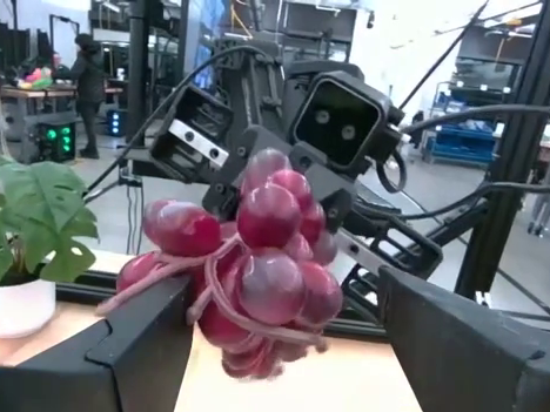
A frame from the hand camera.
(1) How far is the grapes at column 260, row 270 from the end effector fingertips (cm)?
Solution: 1.3 cm
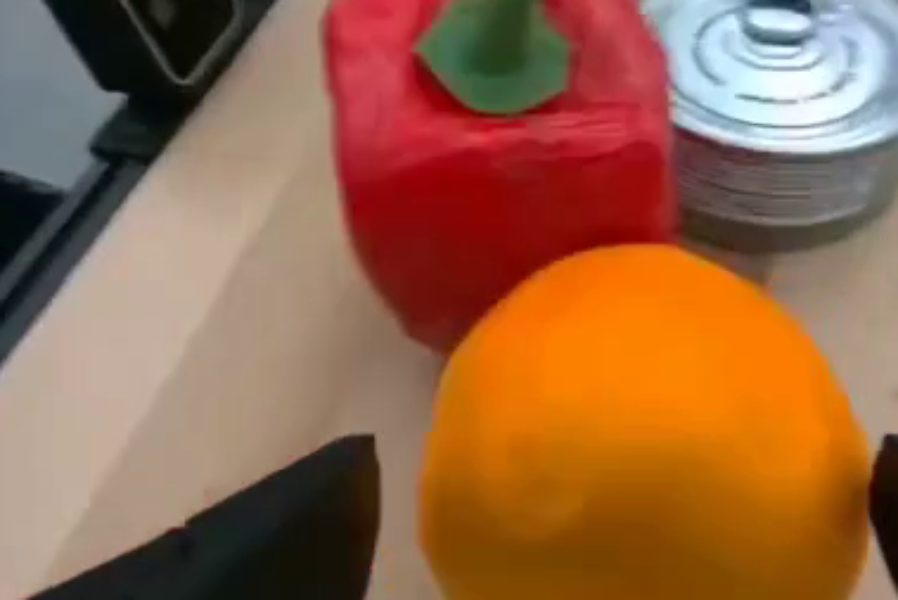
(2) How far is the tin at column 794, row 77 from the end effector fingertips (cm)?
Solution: 12.6 cm
